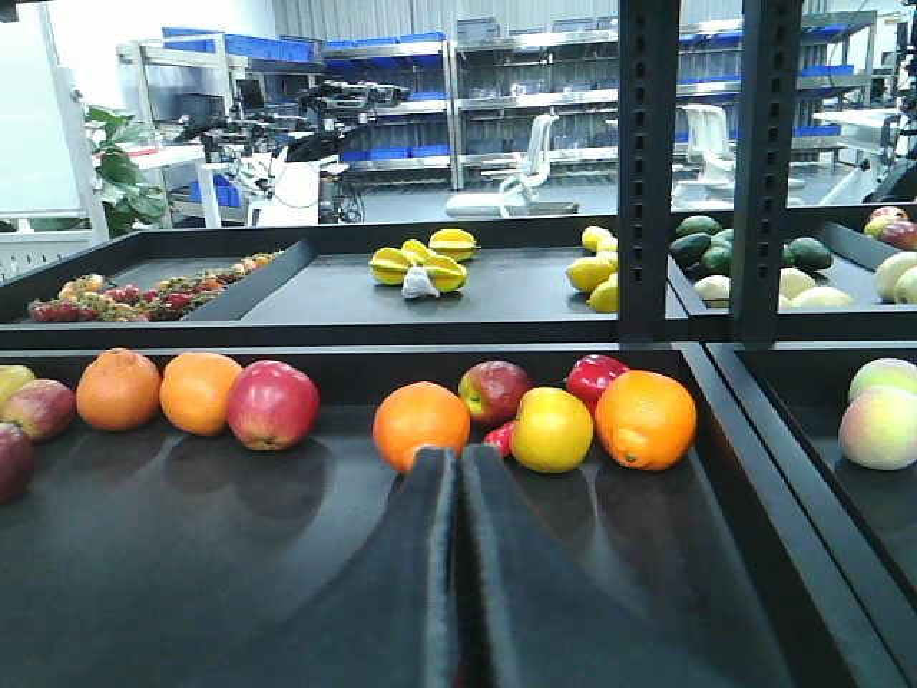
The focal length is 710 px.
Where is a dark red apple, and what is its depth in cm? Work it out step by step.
Location: (272, 412)
Edge pixels: (228, 404), (318, 404)
Apparent span = 318 - 228 = 90 px
Actual span ≈ 9.2 cm
Depth = focal length * actual span / apparent span = 710 * 9.2 / 90 = 72.6 cm
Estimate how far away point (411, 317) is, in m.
1.174
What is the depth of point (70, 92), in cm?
151.4
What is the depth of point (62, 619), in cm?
53.1
